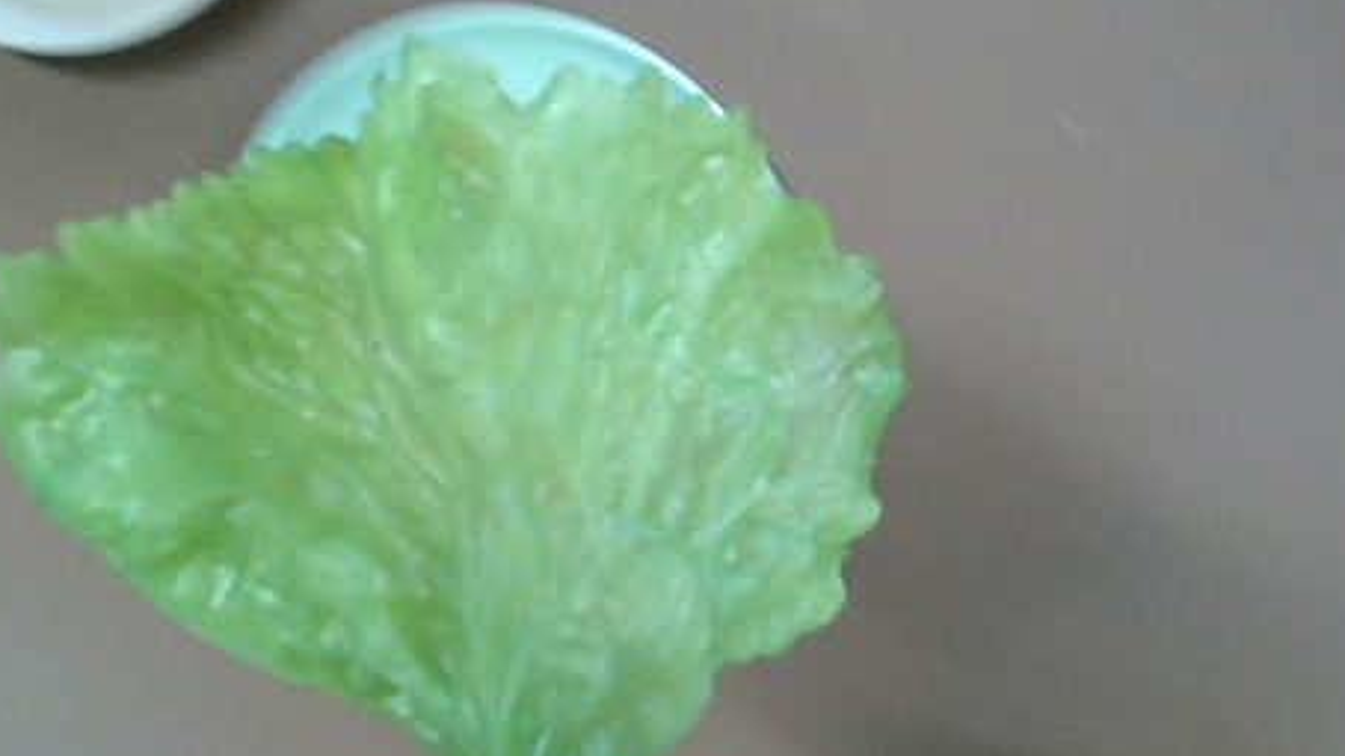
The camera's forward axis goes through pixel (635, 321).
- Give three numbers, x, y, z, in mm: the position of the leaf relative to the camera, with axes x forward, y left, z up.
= (123, 20, -12)
